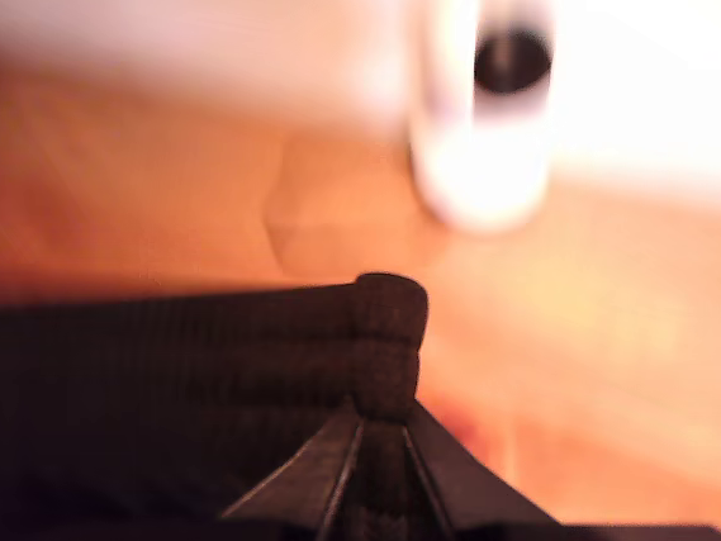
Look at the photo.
please estimate depth for point x=672, y=349
Answer in millimetres. Leave out the unit.
288
what depth is point x=164, y=81 at
Answer in millimetres. Leave out the unit.
497
Does point x=104, y=161 or point x=502, y=293 sit farther from the camera?
point x=104, y=161
Point x=29, y=160 vs point x=341, y=280: is the first one farther from the camera? Return a boolean.
true
Is point x=560, y=104 out past 200 millimeters from the camera? Return a boolean.
true
